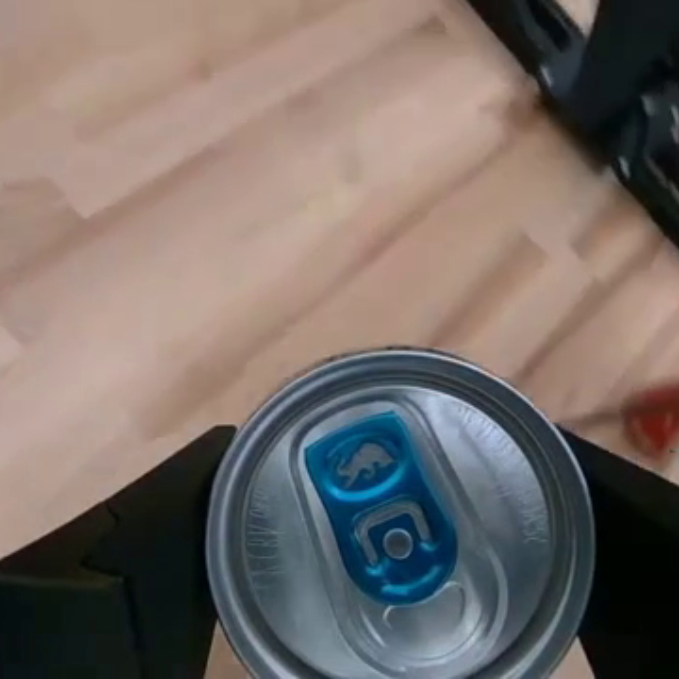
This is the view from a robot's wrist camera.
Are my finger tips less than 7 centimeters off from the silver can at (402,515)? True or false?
true

